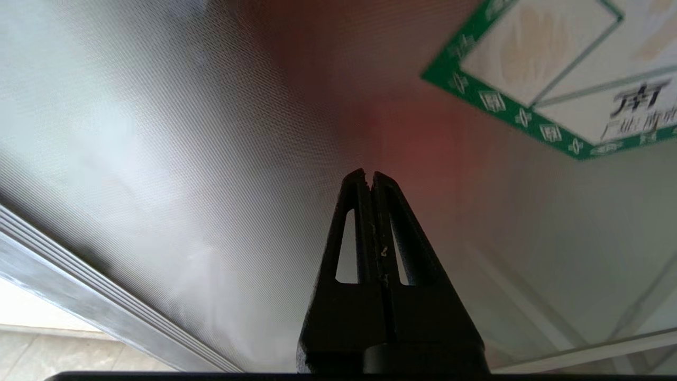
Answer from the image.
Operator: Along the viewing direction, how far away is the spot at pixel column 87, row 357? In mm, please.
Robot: 1564 mm
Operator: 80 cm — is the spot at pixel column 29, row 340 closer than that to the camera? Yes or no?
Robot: no
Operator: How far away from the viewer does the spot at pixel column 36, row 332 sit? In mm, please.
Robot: 1743 mm
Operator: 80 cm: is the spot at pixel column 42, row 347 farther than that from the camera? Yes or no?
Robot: yes
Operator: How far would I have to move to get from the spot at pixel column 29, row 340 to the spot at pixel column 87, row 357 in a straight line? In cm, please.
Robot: 43.3 cm
